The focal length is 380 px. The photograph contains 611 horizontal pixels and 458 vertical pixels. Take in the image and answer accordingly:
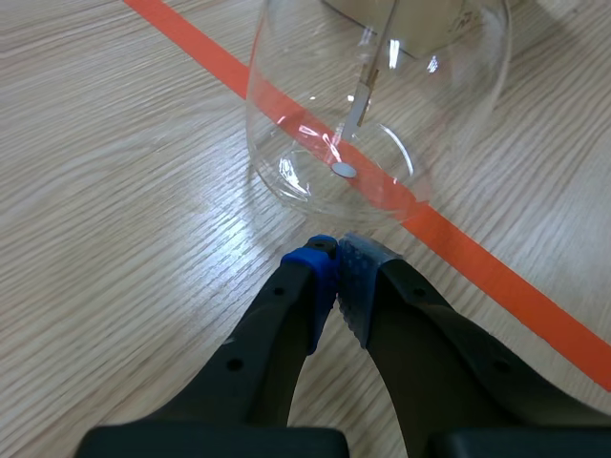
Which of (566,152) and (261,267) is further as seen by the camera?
(566,152)

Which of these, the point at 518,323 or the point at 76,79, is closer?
the point at 518,323

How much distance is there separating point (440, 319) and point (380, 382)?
0.224 feet

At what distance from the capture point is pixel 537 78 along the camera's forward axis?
25.6 centimetres

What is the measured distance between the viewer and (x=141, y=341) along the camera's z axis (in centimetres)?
13.2

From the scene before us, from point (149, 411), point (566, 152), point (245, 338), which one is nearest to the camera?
point (245, 338)

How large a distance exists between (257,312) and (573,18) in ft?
1.25

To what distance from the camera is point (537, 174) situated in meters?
0.21

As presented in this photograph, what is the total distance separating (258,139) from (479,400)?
15.6 cm

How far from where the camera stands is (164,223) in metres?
0.16

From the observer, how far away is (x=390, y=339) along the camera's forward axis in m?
0.10

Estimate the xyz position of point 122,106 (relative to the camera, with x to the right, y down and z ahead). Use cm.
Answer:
(-9.4, -6.6, 18.7)

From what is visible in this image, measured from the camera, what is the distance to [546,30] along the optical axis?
29.4cm

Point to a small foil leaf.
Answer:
(360,106)

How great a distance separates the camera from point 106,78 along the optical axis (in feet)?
0.64

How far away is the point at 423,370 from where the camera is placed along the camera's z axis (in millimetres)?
82

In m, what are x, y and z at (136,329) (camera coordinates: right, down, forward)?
(-0.061, 0.033, 0.134)
